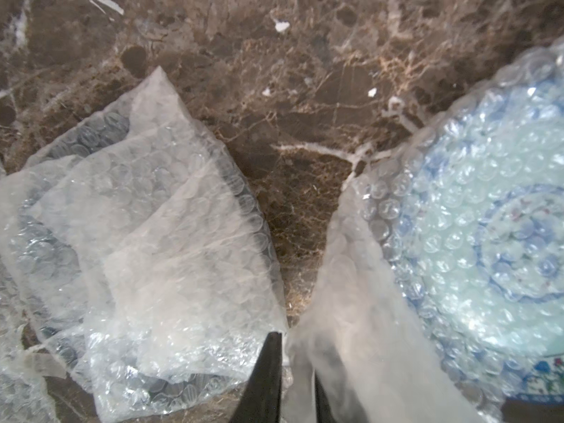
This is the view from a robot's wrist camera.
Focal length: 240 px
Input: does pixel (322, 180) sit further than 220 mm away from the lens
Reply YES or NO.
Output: NO.
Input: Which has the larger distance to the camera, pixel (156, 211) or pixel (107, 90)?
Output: Pixel (107, 90).
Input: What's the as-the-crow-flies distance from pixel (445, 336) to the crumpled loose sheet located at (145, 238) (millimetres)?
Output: About 156 mm.
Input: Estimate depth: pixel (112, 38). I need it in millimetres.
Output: About 142 mm.
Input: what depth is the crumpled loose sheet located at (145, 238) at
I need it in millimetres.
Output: About 120 mm.
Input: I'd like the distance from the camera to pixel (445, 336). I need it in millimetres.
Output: About 114 mm.
